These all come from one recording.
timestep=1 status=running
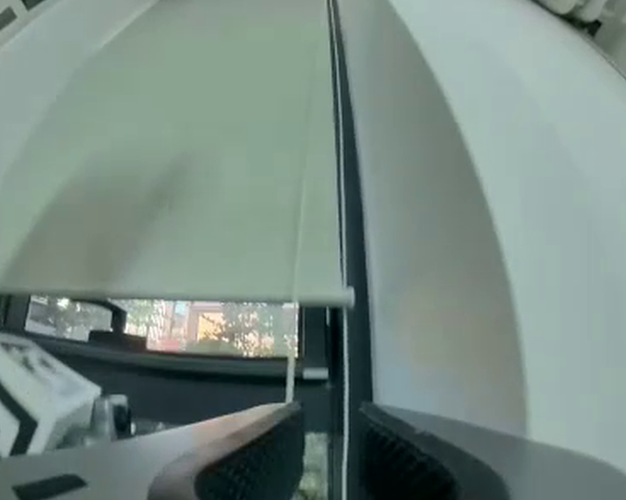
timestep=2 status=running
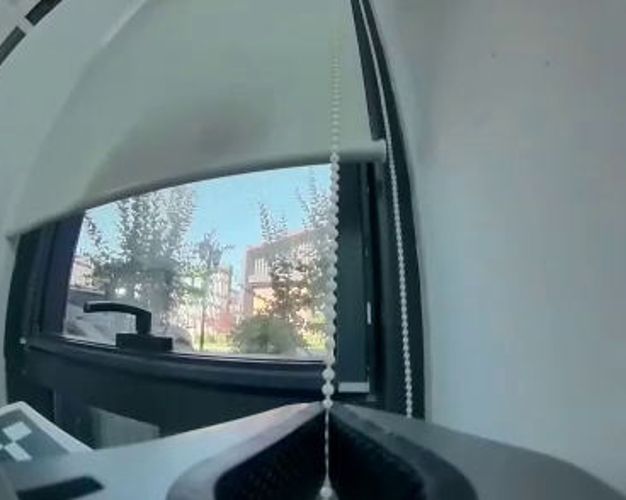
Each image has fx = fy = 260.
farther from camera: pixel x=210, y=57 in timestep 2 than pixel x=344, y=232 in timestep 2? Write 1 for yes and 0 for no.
1

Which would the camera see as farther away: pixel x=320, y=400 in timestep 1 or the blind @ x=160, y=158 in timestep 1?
blind @ x=160, y=158 in timestep 1

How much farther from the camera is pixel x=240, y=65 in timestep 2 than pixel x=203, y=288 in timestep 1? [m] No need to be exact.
0.07

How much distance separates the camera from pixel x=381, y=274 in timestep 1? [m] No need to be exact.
0.27

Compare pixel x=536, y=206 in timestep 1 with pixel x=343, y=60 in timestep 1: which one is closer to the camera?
pixel x=536, y=206 in timestep 1

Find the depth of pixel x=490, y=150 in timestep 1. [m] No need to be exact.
0.11

